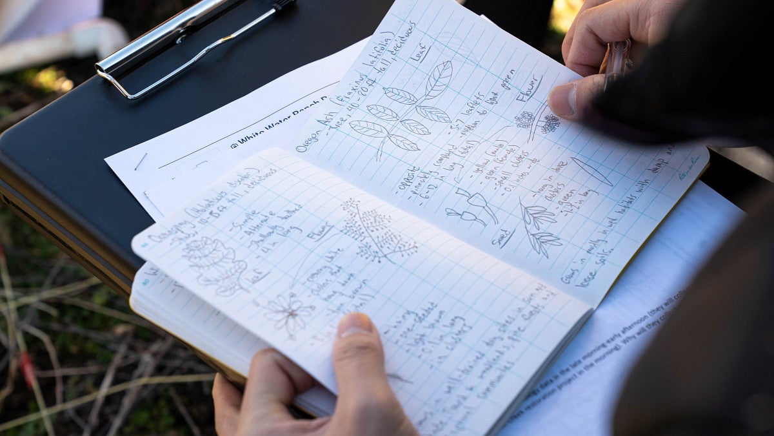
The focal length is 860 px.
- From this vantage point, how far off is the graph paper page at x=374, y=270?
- About 27.3 cm
